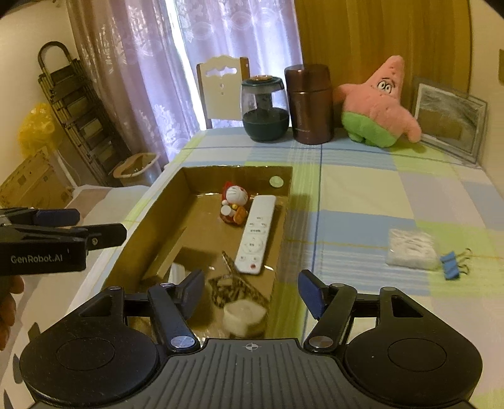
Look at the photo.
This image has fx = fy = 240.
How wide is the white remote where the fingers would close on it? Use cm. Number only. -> 3.9
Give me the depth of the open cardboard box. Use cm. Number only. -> 35.5
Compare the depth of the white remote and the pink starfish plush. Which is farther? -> pink starfish plush
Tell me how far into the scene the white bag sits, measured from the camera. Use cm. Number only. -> 26.9
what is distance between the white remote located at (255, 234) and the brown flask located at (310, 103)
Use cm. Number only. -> 34.6
